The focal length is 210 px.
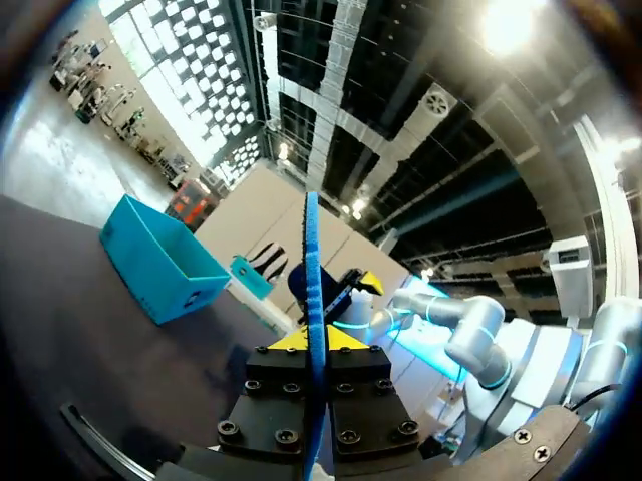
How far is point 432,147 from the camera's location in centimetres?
403.8

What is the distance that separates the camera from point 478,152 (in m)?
3.227

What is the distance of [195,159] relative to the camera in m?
5.860

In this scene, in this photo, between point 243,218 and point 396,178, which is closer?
point 243,218

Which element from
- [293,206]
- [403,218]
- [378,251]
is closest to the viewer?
[378,251]

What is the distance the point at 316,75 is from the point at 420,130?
9.834 feet

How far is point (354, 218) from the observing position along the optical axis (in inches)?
305.55

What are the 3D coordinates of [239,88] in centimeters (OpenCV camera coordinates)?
(-269.1, -529.7, 532.0)

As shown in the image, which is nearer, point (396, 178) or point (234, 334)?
point (234, 334)

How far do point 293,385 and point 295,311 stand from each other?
2253mm

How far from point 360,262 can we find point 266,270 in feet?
3.503

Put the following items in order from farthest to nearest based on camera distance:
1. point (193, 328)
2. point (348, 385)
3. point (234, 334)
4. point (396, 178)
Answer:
point (396, 178), point (234, 334), point (193, 328), point (348, 385)

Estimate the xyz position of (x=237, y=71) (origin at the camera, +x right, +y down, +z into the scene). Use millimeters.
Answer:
(-2599, -5533, 4647)

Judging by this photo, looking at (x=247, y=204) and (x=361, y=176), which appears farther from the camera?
(x=361, y=176)

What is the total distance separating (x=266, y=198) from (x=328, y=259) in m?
1.092

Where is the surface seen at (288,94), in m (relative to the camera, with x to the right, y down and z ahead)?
(-0.882, -4.337, 4.918)

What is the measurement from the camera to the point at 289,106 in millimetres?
5727

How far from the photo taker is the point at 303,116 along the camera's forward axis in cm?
578.3

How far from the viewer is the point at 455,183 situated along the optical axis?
4.276 m

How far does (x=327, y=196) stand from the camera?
8005mm

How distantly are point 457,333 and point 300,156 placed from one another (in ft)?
26.620

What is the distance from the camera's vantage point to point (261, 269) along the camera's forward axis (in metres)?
1.786

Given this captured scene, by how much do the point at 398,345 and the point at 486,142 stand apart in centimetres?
417.2
